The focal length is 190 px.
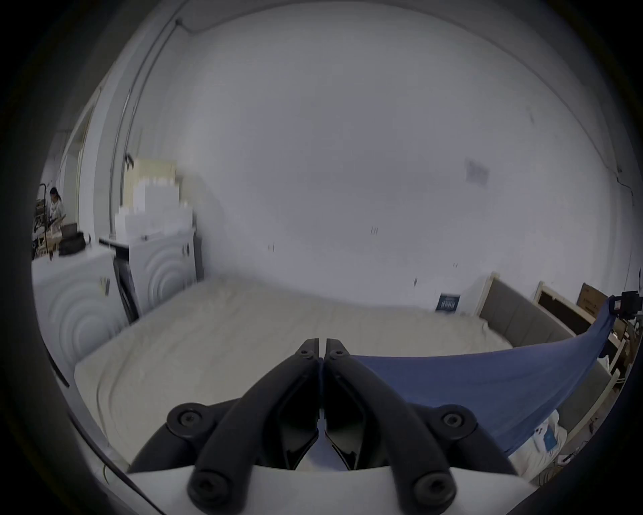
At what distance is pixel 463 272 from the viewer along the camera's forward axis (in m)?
1.061

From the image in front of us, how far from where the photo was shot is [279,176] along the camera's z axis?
3.638ft

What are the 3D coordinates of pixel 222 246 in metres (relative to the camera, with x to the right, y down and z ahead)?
(-0.749, -0.083, 1.298)

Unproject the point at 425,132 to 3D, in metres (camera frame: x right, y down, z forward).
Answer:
(0.635, -0.776, 0.891)

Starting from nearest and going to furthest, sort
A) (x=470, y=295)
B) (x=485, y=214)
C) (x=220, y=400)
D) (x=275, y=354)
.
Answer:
1. (x=220, y=400)
2. (x=275, y=354)
3. (x=485, y=214)
4. (x=470, y=295)

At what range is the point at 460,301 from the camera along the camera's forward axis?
3.642 ft

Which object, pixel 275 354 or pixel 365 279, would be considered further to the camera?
pixel 365 279

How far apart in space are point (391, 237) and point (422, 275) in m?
0.330

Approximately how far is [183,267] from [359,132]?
1.442 metres

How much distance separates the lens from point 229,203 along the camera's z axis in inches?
47.49

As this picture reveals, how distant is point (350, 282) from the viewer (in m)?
1.199

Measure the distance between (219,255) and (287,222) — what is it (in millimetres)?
616

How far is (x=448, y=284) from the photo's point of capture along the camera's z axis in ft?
3.600

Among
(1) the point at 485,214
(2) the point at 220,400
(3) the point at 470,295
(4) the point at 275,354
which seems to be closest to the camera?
(2) the point at 220,400

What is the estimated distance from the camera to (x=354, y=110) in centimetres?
92.7

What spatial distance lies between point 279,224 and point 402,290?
903 mm

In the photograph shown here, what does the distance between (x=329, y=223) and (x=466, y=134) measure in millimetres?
1128

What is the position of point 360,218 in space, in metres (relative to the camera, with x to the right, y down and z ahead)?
(0.230, -0.238, 1.097)

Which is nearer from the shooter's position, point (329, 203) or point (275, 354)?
point (275, 354)

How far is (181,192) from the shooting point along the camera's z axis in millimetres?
1250

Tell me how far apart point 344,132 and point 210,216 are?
1.107 meters

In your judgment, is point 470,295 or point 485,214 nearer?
point 485,214

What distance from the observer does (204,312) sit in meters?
0.819
